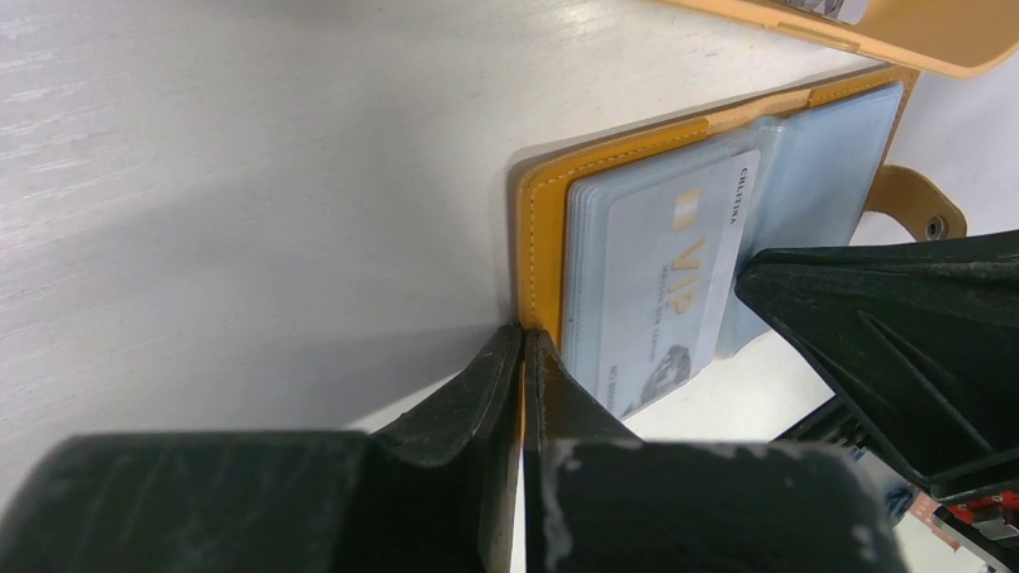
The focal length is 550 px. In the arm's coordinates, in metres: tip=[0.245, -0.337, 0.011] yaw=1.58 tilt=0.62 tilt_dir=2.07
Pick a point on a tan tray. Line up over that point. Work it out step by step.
Tan tray: at (956, 15)
Where the gripper would land: (522, 331)
Gap right in the image ≈ 0.116 m
Gap up in the image ≈ 0.073 m
Image right, in the arm's axes = (cos(yaw), sin(yaw)) = (cos(1.58), sin(1.58)) = (-0.009, 1.000)
Image up, in the arm's axes = (-sin(yaw), cos(yaw)) = (-1.000, -0.009)
Move = gap right * image right + gap up * image up = 0.116 * (-0.009, 1.000) + 0.073 * (-1.000, -0.009) = (-0.074, 0.115) m
New position = tip + move = (0.245, -0.337) + (-0.074, 0.115) = (0.171, -0.222) m
Length of the move = sqrt((-0.074)^2 + 0.115^2) = 0.137 m
Lined up before moving (within 0.02 m)? 0.137 >= 0.02, so no
